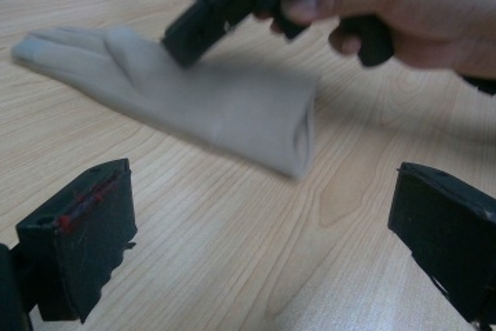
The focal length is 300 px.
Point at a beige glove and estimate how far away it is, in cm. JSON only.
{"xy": [218, 109], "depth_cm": 21.0}
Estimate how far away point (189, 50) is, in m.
0.190
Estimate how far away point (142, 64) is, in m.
0.216
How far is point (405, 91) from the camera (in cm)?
29.6
